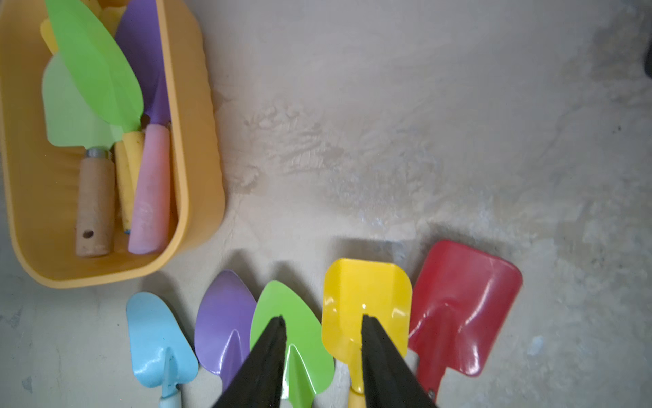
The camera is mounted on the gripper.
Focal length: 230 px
Which way should the camera turn, left or right, for the purple shovel at (225, 315) to still be visible after whatever is at the centre of the current view has left the frame?
=> left
If the purple blade at (139, 33) slid a bit rightward in the camera's view, would the room between it and the gripper become smaller or larger?
=> smaller
A horizontal scan of the image sees the yellow shovel at (365, 288) before the purple shovel at (225, 315). At which edge, left or right, does the scan finish?
=> left
Turn this photo upside down. Is the purple blade at (139, 33) then to the left or right of the gripper?
=> right
